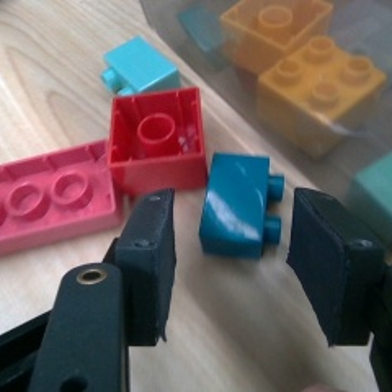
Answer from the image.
How wide should I open the fingers to get around the blue brick seen at x=236, y=203, in inches?
Answer: My estimate is 0.8 inches.
Can you tell me which is farther away, the long red brick seen at x=23, y=209 or the light teal brick seen at x=141, y=67?
Answer: The light teal brick, I'd say.
The blue brick seen at x=236, y=203 — how long is it, in inches?
Answer: 1.3 inches end to end.
Please report the distance between the lens and the blue brick seen at x=236, y=203. [inches]
Answer: It's roughly 4.3 inches from the lens.
